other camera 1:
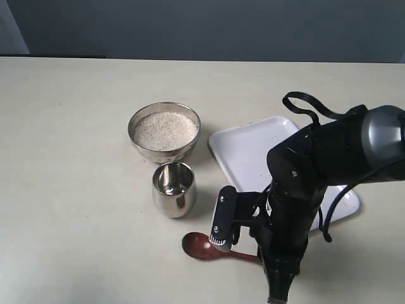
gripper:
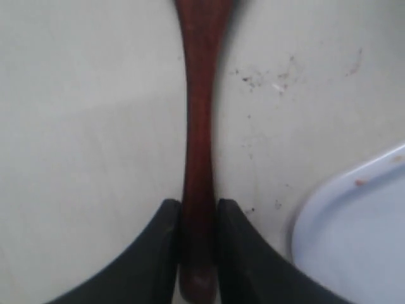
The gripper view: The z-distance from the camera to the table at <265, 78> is 9.9 centimetres.
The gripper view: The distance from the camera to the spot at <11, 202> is 12.4 centimetres.
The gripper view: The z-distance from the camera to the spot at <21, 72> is 10.5 centimetres.
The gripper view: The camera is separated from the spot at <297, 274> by 7.1 centimetres.
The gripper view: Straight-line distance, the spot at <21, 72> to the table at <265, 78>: 8.1 centimetres.
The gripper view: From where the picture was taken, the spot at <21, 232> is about 12.8 centimetres away.
